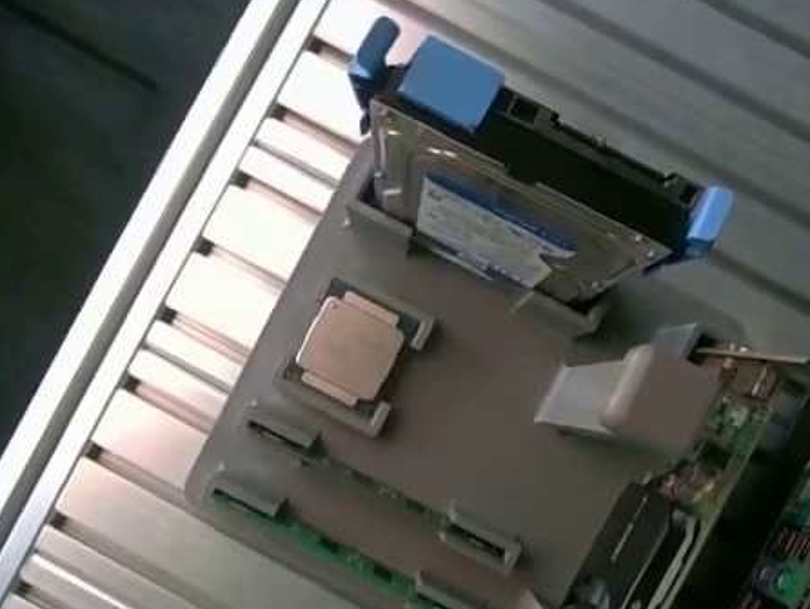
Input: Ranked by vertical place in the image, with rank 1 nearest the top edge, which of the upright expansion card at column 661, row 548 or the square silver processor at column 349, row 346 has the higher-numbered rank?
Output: the upright expansion card
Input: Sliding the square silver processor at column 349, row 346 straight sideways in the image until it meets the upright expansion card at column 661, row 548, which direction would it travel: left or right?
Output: right
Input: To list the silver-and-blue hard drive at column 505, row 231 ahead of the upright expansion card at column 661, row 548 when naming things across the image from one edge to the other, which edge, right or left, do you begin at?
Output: left
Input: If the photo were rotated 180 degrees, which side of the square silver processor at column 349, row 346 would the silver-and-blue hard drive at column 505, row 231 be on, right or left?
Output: left
